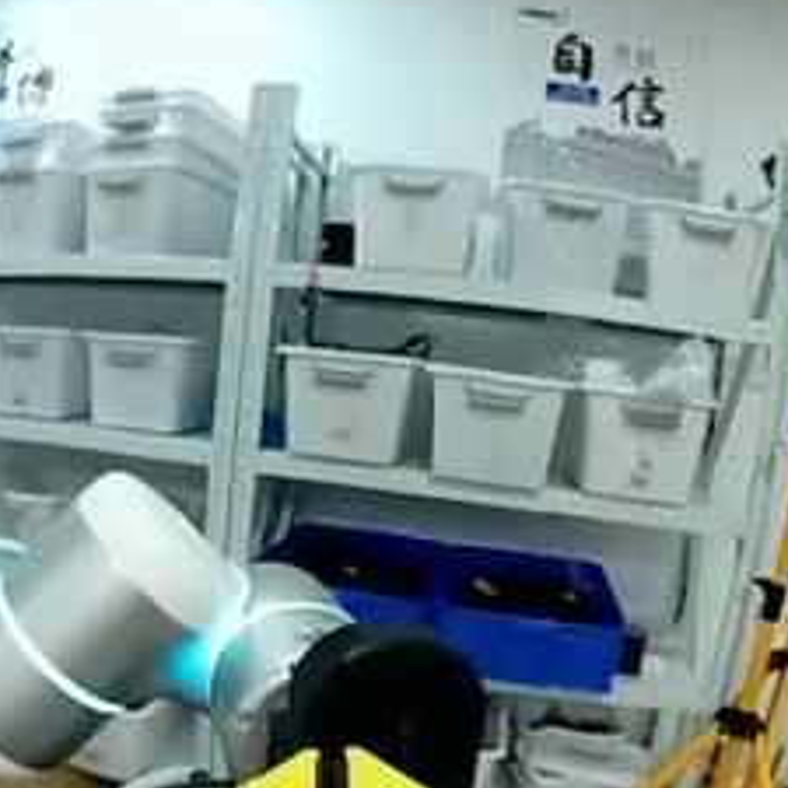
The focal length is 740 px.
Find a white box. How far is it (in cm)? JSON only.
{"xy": [499, 422], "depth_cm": 144.8}
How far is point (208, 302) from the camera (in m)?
2.061
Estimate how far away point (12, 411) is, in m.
1.824
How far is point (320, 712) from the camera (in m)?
0.239
